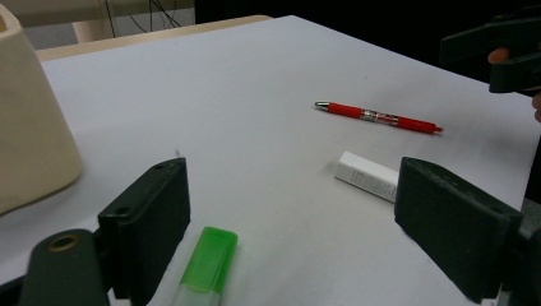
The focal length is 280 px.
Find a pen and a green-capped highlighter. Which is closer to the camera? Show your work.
Pen: pixel (412, 124), depth ≈ 31.8 cm
Green-capped highlighter: pixel (202, 283), depth ≈ 15.4 cm
Comparison: 15.4 < 31.8
Closer: green-capped highlighter
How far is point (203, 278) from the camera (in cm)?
15.6
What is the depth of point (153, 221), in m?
0.07
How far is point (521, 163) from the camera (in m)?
0.30
